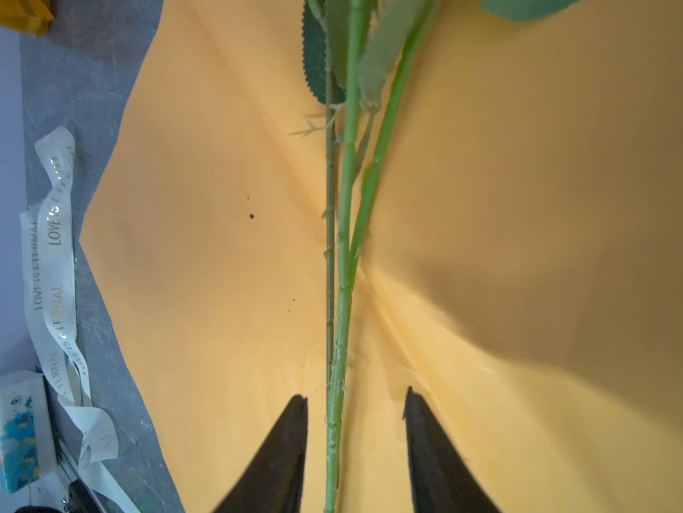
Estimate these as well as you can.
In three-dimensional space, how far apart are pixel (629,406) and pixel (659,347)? 23 millimetres.
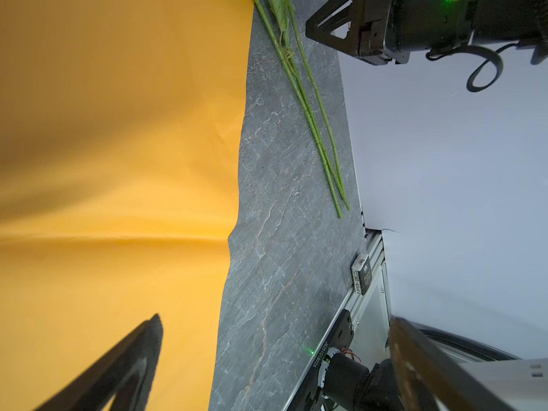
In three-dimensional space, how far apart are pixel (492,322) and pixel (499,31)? 586 millimetres.
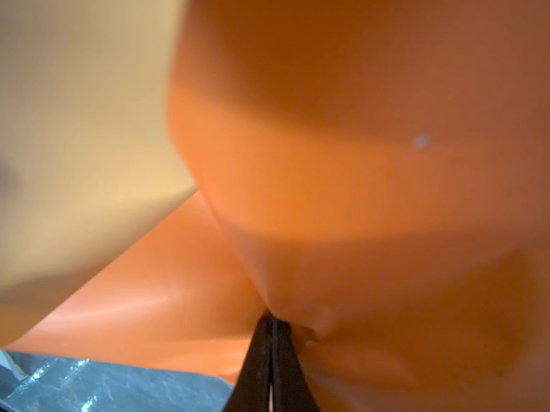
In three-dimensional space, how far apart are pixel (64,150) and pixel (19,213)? 45 millimetres.
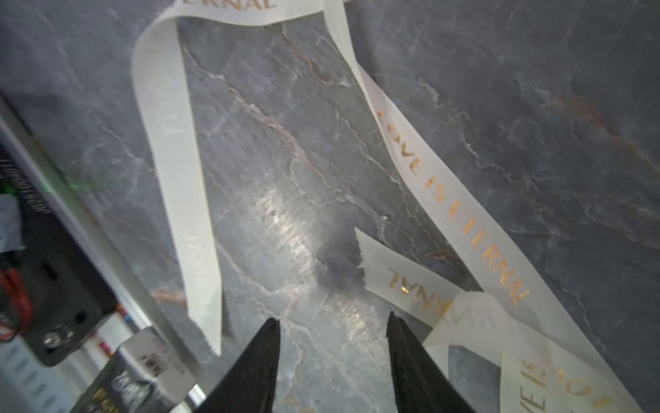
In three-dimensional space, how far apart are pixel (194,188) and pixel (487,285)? 168 millimetres.
